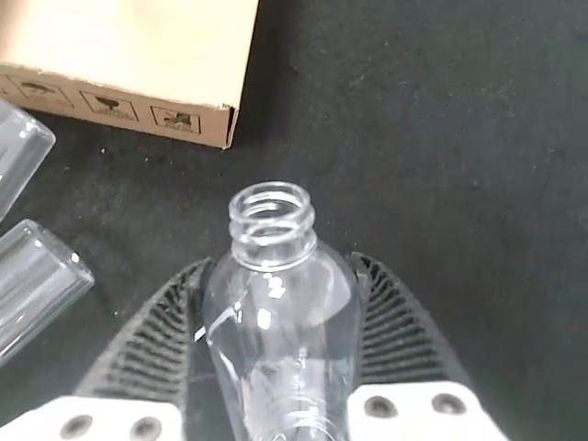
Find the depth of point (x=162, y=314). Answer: 10.7 cm.
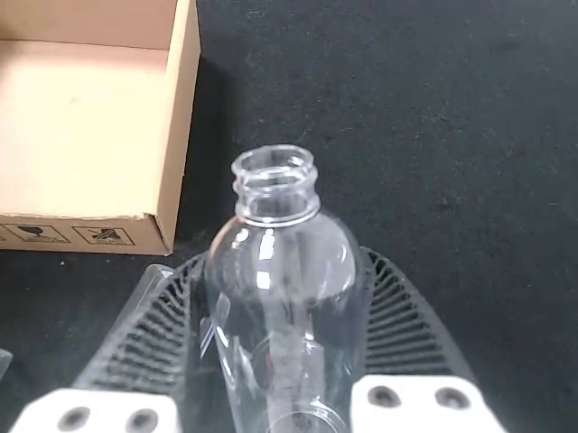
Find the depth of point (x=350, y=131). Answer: 27.7 cm.
